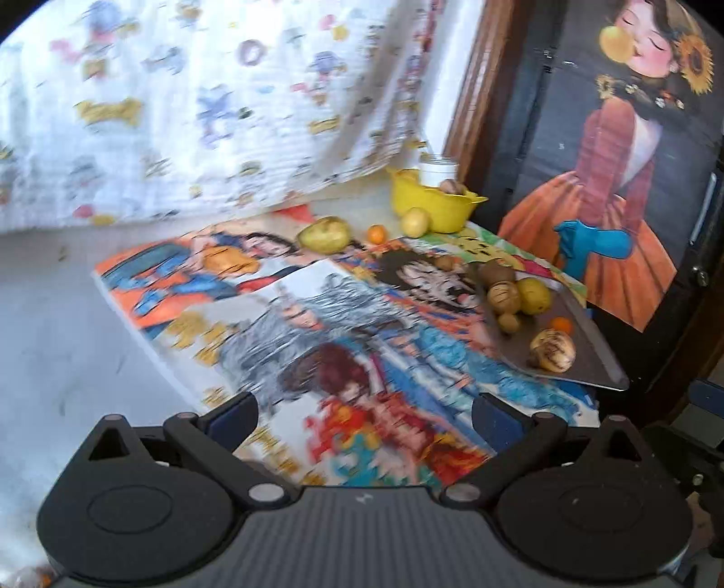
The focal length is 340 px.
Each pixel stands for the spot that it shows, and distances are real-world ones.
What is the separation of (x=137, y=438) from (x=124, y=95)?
317mm

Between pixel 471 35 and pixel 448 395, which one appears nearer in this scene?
pixel 448 395

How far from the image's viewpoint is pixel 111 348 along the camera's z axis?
223 mm

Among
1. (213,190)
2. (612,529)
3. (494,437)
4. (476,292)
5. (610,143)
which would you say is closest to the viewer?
(612,529)

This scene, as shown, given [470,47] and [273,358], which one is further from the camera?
[470,47]

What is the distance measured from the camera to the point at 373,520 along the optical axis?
5.1 centimetres

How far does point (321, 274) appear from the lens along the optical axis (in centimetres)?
39.0

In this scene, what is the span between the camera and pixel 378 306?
37.1cm

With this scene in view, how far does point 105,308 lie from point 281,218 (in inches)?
12.69

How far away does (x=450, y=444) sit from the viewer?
0.235 meters

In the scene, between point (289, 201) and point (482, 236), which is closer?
point (289, 201)

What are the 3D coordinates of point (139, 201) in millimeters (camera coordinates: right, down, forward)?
(-238, -118, 281)

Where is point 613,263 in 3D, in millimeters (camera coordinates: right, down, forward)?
(751, -152, 803)

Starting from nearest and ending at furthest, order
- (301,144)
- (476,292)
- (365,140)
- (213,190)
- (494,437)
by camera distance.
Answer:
(494,437) < (213,190) < (301,144) < (476,292) < (365,140)

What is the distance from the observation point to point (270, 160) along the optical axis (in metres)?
0.392

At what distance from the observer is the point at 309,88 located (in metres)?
0.368

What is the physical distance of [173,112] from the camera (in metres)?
0.254

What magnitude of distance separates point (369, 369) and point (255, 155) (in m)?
0.295

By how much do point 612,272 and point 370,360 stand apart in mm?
934

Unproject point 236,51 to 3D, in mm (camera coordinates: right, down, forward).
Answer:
(-139, -285, 262)

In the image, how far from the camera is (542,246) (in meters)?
0.909

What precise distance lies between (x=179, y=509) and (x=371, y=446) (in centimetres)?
17.6

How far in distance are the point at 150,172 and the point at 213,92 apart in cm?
10.8
